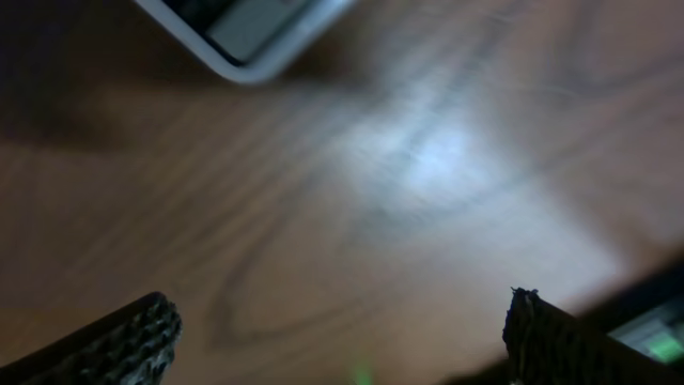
Give the fingertip-relative position of the white scale at (246,35), gripper frame.
1. right 2.7cm; down 6.9cm; forward 3.7cm 2. left 2.7cm; up 6.9cm; forward 3.7cm 3. left 2.7cm; down 6.9cm; forward 3.7cm 4. right 2.7cm; up 6.9cm; forward 3.7cm

2

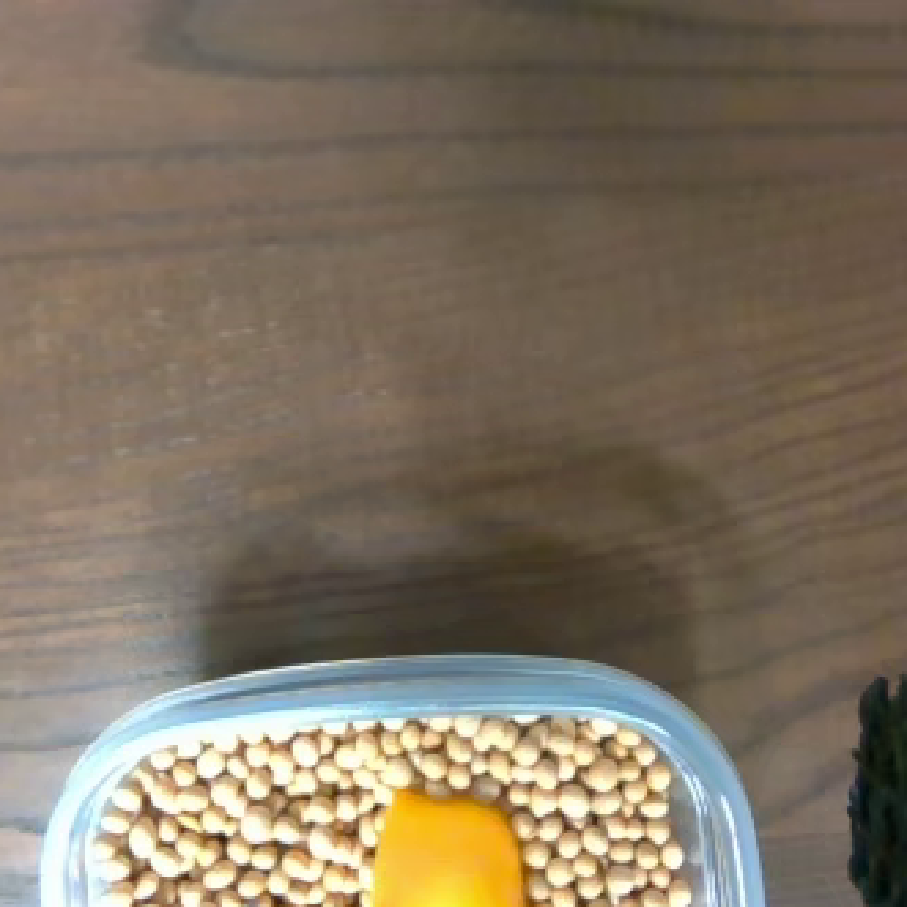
Give the fingertip-relative position of the yellow scoop at (450,902), gripper frame.
1. right 1.5cm; down 8.8cm; forward 6.4cm 2. right 1.5cm; up 8.8cm; forward 6.4cm

1

